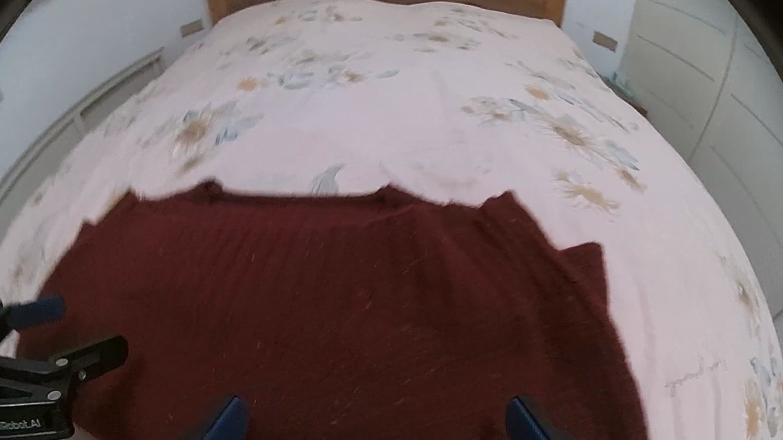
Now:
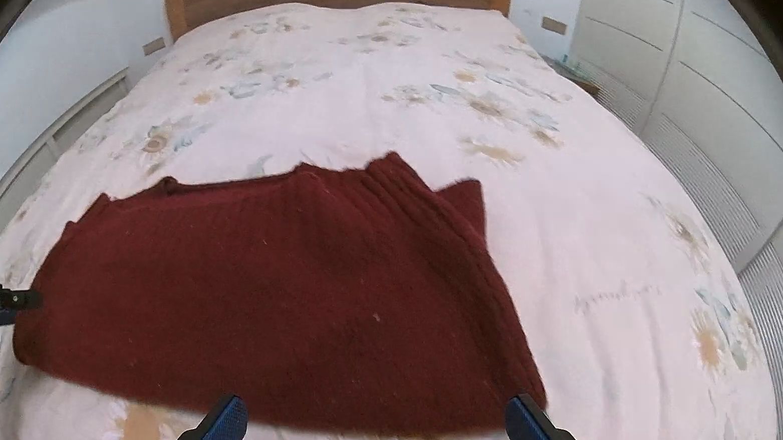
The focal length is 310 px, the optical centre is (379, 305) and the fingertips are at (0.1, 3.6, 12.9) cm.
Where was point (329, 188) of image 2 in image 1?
[443, 232]
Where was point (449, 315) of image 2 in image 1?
[576, 412]
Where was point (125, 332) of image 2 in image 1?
[159, 389]
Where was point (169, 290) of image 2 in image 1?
[219, 343]
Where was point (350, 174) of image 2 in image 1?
[456, 211]
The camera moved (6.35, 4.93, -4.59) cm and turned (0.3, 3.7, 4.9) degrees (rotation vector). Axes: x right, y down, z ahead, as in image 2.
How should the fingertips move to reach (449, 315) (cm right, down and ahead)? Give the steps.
Same point in image 1: (576, 412)
Lens distortion: too large to triangulate
Estimated depth ≈ 20.1 cm
Right of the camera = (x − centre x) × depth ÷ focal length = (449 − 379) × 20.1 ÷ 310 = 4.5 cm
Down from the camera = (y − centre y) × depth ÷ focal length = (315 − 305) × 20.1 ÷ 310 = 0.6 cm
From the fingertips = (right, down, depth) − fingertips = (4.5, 0.6, 20.1) − (0.1, 3.6, 12.9) = (4.4, -3.0, 7.2) cm
Between the fingers? no
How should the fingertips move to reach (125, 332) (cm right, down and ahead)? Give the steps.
Same point in image 1: (159, 389)
Lens distortion: too large to triangulate
Estimated depth ≈ 19.6 cm
Right of the camera ≈ -21.6 cm
Down from the camera ≈ 2.3 cm
From the fingertips = (right, down, depth) − fingertips = (-21.6, 2.3, 19.6) − (0.1, 3.6, 12.9) = (-21.7, -1.3, 6.7) cm
Between the fingers? no
